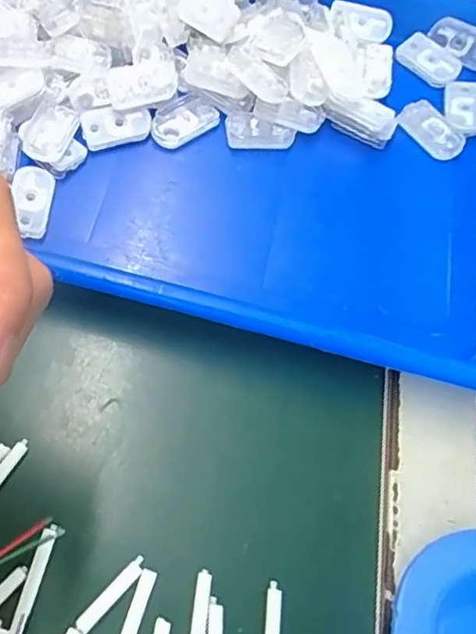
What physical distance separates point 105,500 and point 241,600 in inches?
2.50

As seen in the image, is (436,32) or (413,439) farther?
(436,32)

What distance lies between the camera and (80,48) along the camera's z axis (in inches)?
12.56

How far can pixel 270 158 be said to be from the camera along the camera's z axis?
330mm

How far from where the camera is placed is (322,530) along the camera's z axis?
26.4cm

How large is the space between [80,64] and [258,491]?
0.237 m

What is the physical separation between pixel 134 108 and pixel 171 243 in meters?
0.079

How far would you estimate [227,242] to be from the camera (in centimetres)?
30.5

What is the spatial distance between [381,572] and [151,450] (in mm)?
102

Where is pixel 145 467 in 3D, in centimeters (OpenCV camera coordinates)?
(-4.0, 6.2, 25.9)

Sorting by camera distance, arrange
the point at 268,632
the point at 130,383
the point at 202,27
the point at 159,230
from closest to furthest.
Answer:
1. the point at 268,632
2. the point at 130,383
3. the point at 159,230
4. the point at 202,27

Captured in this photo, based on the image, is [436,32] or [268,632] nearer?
[268,632]

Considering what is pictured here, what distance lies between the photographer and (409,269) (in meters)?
0.318

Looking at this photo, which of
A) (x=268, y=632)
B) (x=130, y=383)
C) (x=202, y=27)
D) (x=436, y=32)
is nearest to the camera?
(x=268, y=632)

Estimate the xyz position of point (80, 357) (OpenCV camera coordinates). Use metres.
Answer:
(-0.073, 0.018, 0.274)

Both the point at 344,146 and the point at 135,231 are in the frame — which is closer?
the point at 135,231

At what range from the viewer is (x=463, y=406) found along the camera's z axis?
296 mm

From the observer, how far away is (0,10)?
31.7 cm

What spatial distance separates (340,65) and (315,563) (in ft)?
0.785

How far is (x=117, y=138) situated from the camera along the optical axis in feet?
1.026

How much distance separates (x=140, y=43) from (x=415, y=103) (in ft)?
0.518

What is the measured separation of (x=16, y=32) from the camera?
30.8 cm

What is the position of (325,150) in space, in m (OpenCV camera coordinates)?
(0.046, -0.093, 0.339)
